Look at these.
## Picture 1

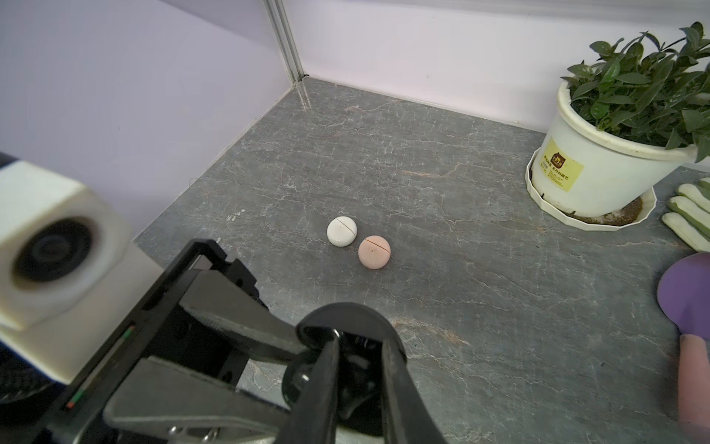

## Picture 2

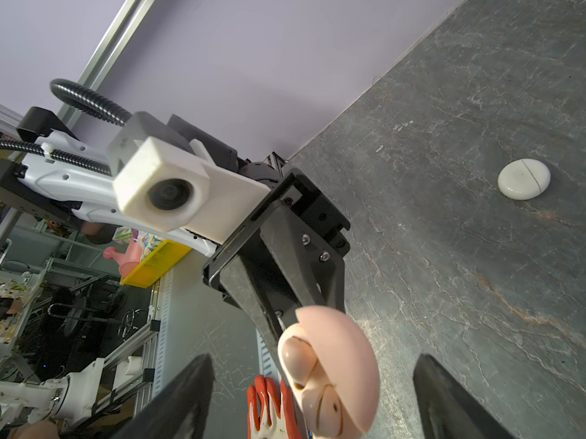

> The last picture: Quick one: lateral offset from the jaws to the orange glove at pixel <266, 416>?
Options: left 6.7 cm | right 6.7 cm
left 6.7 cm
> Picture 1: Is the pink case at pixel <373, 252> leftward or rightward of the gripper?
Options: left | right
right
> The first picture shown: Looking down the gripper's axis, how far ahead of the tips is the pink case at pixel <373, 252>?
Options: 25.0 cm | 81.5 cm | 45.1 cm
25.0 cm
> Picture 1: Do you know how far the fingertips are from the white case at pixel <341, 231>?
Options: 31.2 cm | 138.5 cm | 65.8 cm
31.2 cm
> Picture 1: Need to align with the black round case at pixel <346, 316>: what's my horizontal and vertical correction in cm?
left 0.4 cm; up 0.5 cm
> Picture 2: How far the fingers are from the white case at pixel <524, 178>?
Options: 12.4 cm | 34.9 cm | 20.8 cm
34.9 cm
